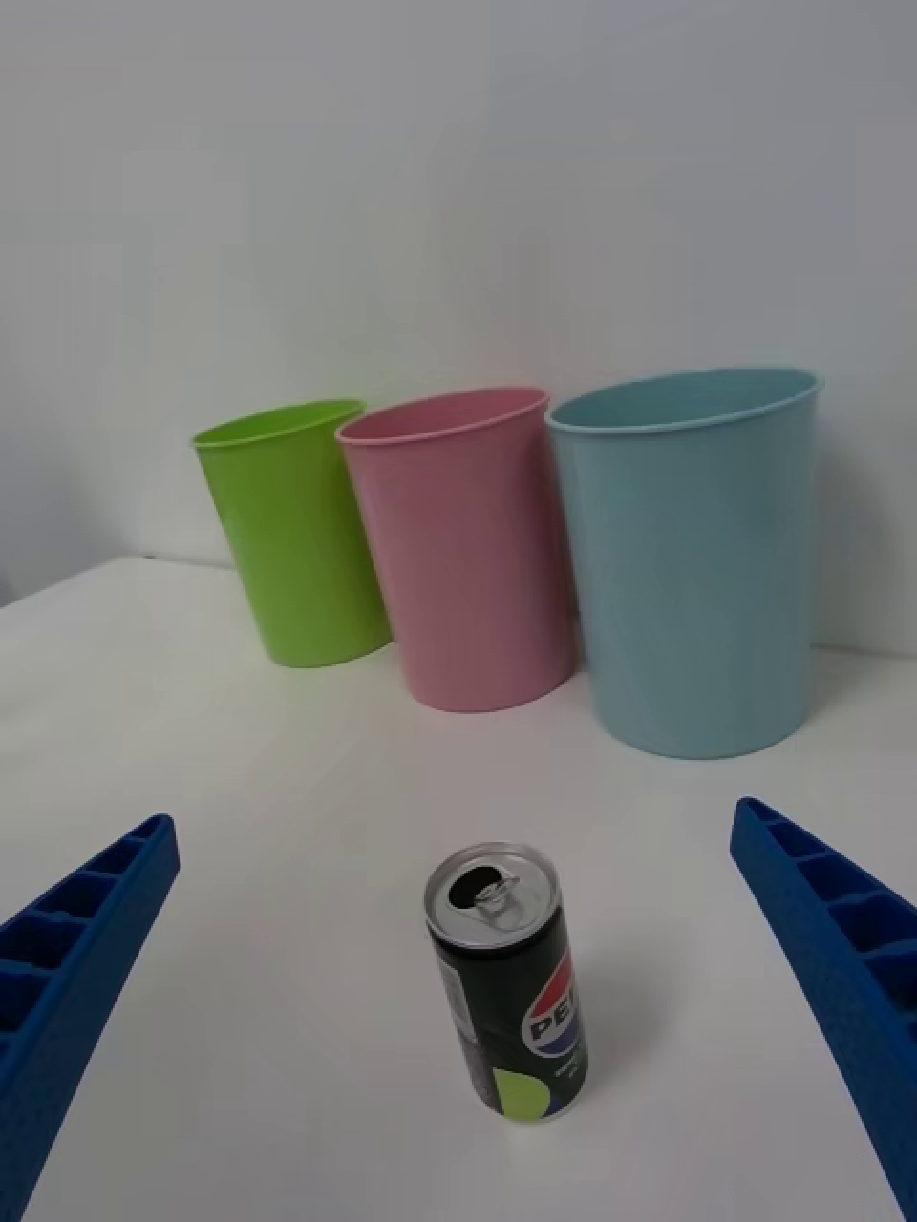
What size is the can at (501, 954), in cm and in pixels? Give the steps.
Actual span ≈ 11.2 cm
Edges: (483, 844), (529, 1119)
Apparent span = √((529 − 483)² + (1119 − 844)²) = 279 px
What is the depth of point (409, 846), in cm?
46.3
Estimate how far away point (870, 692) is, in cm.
51.9
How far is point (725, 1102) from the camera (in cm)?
29.4
